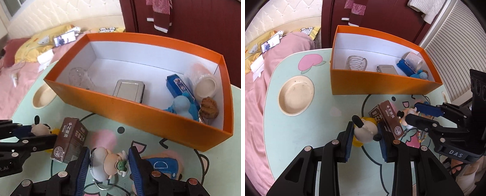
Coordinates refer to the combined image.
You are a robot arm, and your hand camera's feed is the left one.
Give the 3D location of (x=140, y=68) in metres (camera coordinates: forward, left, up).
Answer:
(0.225, -0.038, 0.054)

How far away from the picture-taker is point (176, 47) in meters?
0.169

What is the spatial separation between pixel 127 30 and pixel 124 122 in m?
0.640

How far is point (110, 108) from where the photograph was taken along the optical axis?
0.142 m

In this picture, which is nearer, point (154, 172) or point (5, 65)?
point (154, 172)

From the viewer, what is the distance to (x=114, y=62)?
247 millimetres

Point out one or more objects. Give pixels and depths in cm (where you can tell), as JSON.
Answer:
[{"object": "desk", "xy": [231, 162]}, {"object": "tape roll", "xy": [202, 81], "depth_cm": 13.6}, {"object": "brown card box", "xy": [69, 140], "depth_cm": 12.4}, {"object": "clear glass", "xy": [79, 78]}, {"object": "figurine keychain", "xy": [109, 162], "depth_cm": 10.8}, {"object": "orange box", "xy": [128, 111], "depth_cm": 12.6}]

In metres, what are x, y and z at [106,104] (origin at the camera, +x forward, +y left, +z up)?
(0.136, 0.014, -0.007)

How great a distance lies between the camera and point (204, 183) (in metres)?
0.104

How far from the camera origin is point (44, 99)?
0.251 meters

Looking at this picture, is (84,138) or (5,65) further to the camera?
(5,65)

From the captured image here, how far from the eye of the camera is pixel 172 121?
10.5cm

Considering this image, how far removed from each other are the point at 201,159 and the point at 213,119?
0.052 metres

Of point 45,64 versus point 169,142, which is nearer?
point 169,142

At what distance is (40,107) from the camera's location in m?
0.229

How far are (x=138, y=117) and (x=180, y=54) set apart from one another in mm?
125

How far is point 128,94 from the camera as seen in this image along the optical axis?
6.74 inches

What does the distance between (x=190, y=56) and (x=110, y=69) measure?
0.145 metres
